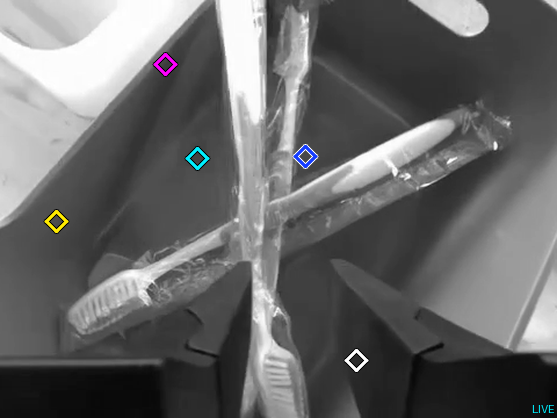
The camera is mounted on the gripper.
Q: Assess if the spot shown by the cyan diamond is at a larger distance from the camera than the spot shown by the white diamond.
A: Yes
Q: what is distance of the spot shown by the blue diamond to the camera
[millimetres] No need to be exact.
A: 180 mm
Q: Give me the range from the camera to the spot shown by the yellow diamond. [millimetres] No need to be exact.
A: 127 mm
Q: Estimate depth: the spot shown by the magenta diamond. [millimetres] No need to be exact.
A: 134 mm
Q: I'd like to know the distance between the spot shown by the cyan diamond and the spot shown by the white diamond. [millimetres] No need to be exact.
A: 117 mm
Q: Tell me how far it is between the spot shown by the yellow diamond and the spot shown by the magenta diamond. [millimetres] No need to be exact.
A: 68 mm
